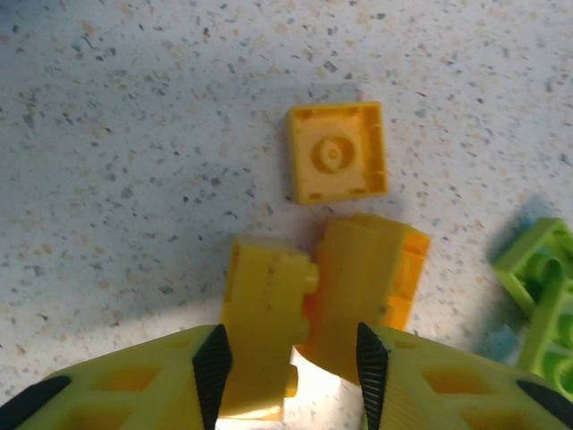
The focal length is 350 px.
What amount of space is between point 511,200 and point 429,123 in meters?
0.050

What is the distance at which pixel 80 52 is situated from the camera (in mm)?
109

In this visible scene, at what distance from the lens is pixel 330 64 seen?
12.7 centimetres

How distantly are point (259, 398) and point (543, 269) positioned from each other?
122 millimetres

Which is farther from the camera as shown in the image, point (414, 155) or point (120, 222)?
point (414, 155)

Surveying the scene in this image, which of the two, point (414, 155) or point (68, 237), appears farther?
point (414, 155)

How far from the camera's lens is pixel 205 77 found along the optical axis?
11.8 centimetres

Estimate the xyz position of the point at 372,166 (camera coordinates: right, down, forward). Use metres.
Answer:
(0.029, -0.017, 0.120)

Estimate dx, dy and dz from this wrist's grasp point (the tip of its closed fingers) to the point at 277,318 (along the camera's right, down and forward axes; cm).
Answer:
(-0.4, -0.5, 0.4)

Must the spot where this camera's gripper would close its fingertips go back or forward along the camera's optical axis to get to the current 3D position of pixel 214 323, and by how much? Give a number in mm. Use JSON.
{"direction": "forward", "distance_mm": 30}

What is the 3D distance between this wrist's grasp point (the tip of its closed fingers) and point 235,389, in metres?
0.021

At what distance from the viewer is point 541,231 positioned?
0.136 meters

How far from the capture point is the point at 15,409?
0.177ft

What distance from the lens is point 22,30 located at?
0.106 m

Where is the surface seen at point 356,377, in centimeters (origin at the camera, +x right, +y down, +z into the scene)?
(2.1, 4.9, 10.3)

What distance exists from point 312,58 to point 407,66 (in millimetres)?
38

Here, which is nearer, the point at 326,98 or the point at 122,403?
the point at 122,403

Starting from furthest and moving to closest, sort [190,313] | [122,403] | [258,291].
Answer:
[190,313] → [258,291] → [122,403]

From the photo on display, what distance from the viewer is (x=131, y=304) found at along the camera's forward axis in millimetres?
117

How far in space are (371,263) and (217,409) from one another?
5.8 cm

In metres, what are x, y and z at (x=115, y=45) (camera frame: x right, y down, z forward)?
(-0.055, -0.055, 0.111)

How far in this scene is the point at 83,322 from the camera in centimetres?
11.4

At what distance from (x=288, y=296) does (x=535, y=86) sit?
13.9cm

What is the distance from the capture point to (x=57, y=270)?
0.366 ft

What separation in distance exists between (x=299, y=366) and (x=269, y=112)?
94 millimetres

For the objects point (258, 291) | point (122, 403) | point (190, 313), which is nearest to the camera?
point (122, 403)

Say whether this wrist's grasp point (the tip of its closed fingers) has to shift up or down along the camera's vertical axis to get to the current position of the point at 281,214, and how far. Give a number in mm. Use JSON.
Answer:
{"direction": "up", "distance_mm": 34}
